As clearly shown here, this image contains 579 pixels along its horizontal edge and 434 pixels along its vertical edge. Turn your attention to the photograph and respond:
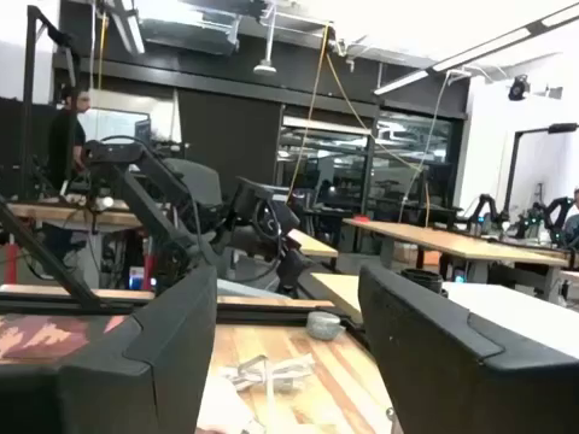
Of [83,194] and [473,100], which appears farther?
[473,100]

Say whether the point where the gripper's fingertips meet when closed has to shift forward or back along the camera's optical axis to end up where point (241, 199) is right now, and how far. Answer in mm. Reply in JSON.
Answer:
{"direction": "forward", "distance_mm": 631}

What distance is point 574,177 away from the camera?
3.65 m

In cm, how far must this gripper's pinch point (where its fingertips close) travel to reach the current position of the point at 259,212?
63.3

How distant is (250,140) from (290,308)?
2860 millimetres

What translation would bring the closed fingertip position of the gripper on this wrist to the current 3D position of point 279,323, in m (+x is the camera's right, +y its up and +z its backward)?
(-0.024, -0.188, -0.658)

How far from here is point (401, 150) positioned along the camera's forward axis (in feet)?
16.01

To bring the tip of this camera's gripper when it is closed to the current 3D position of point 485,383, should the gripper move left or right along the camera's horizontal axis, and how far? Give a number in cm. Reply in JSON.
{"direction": "right", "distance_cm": 2.7}

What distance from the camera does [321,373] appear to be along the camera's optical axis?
1.966 feet

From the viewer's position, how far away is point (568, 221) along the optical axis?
3179 mm

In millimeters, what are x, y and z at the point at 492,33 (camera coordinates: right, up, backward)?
(1897, 1724, -3824)

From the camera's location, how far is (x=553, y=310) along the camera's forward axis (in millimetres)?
1144

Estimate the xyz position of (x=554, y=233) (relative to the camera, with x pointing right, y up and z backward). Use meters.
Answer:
(1.981, -0.123, -3.102)

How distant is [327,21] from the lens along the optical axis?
13.325 feet

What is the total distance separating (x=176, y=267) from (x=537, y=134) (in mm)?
4127

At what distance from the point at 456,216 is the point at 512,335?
395.3 centimetres

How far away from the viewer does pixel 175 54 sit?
13.491 feet

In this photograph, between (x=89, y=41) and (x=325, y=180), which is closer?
(x=89, y=41)

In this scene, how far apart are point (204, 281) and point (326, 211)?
3.88 metres

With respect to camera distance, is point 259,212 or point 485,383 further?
point 259,212

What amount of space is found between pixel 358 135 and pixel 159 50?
95.08 inches

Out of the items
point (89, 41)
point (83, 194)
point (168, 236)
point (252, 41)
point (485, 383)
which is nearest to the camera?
point (485, 383)

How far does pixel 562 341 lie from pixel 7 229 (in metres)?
1.09

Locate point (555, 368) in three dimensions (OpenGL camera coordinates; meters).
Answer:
(0.032, -0.019, -0.051)

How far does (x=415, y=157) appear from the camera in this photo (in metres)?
4.93

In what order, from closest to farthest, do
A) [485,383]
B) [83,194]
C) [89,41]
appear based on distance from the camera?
[485,383] → [83,194] → [89,41]

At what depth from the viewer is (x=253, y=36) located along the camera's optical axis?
4369mm
